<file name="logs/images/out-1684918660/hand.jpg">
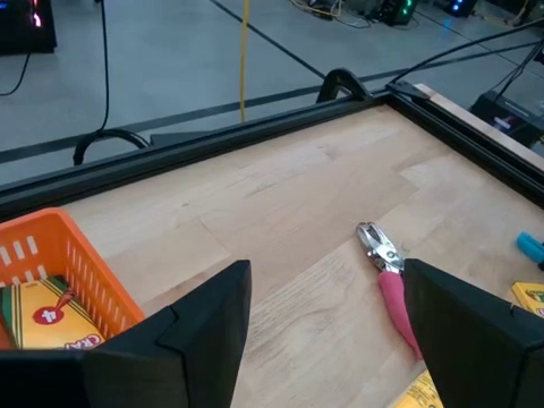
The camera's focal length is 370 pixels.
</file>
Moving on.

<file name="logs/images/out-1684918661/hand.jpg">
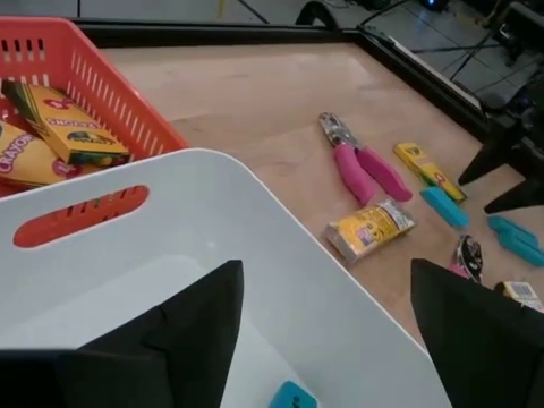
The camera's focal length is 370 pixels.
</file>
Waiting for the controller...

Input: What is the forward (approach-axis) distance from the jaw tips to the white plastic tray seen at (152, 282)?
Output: 8.7 centimetres.
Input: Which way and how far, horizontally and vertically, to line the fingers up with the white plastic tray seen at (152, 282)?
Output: 9.1 centimetres to the left, 5.8 centimetres down.
